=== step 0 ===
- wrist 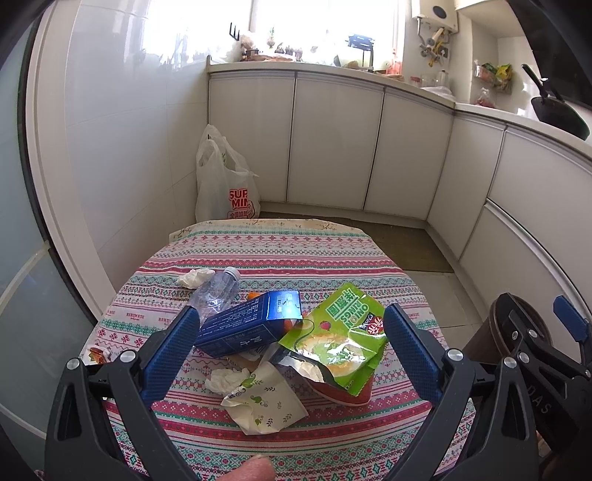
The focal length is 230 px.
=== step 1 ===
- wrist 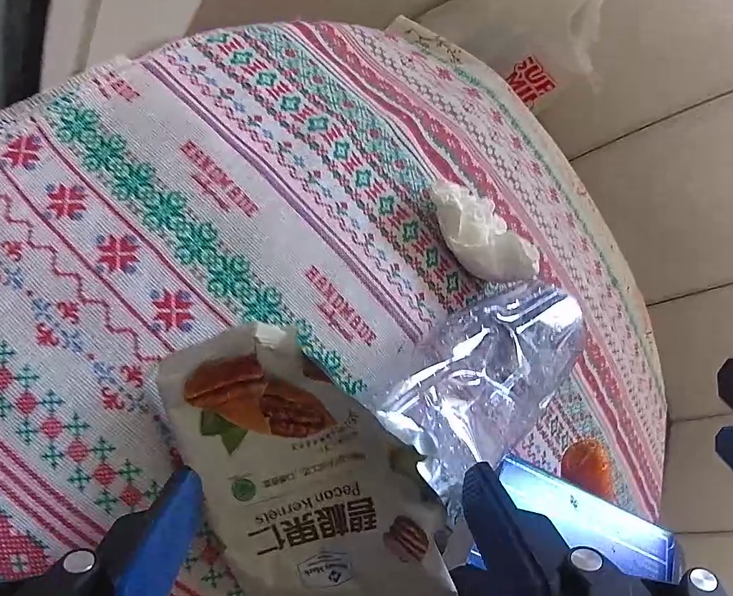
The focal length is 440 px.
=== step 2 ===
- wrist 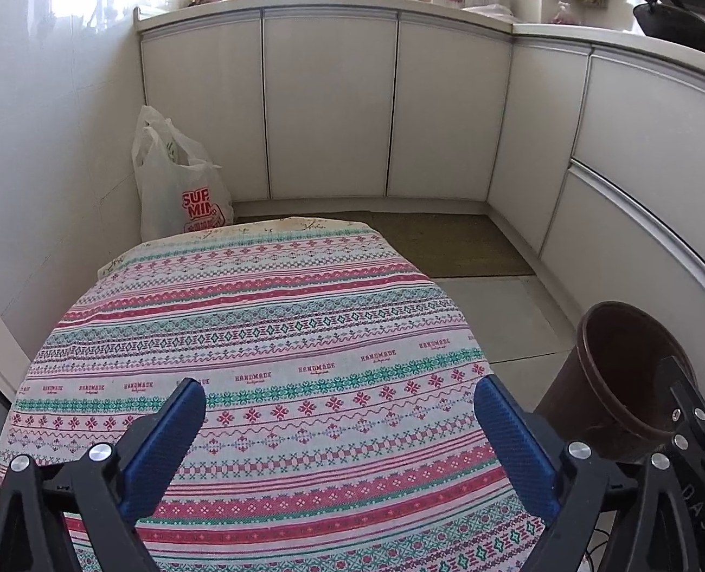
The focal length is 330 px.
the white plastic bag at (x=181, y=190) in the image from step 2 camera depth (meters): 0.827
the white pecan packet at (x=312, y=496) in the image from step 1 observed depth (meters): 0.111
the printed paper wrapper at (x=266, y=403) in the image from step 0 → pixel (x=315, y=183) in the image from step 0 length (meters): 1.008
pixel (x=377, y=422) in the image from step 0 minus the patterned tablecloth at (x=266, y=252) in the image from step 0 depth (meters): -0.294
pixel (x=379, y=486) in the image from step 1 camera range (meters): 0.110
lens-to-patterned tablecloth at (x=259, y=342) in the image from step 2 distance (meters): 0.388
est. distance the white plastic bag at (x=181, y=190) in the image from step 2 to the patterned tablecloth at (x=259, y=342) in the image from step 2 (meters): 0.666
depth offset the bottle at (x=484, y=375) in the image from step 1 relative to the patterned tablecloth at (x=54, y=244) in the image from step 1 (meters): 0.045
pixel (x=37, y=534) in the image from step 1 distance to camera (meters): 0.091
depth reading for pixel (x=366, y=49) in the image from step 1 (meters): 0.288
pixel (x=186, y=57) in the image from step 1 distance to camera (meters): 0.175
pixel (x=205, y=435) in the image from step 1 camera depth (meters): 0.114
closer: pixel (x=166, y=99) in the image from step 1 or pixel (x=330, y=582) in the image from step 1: pixel (x=330, y=582) in the image from step 1
